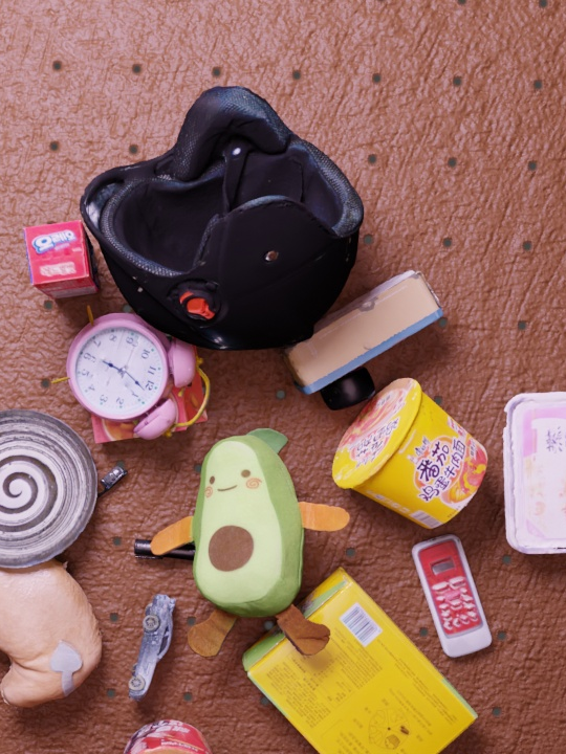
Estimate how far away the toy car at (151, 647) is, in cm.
107.4
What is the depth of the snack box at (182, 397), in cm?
106.2
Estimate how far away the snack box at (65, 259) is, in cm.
97.6
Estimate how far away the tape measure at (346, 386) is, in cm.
105.2
